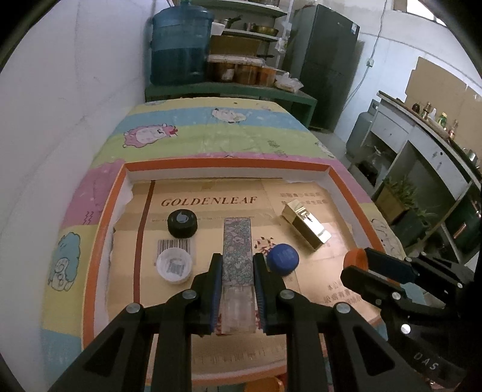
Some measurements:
Grasp planning: width of the gold box at 306,225?
(1) 6 mm
(2) 12 mm
(3) 53 mm
(4) 25 mm
4
Give the depth of the long flower-patterned box at 237,241 relative to the camera.
(1) 124 mm
(2) 221 mm
1
If I'm looking through this camera, how far away is the orange-rimmed tray at 226,164?
(1) 412 mm
(2) 234 mm
2
The gold box at 306,225 vs the white cap at 174,265, which is nearer the lens?
(1) the white cap
(2) the gold box
1
What's the distance between the orange-rimmed tray at 226,164 and the white cap at 174,265?
(1) 55 mm
(2) 35 mm
(3) 89 mm
(4) 142 mm
4
Which one's nearer, the cartoon-print cloth at 210,127 or the blue cap at 283,259?
(1) the blue cap
(2) the cartoon-print cloth
1
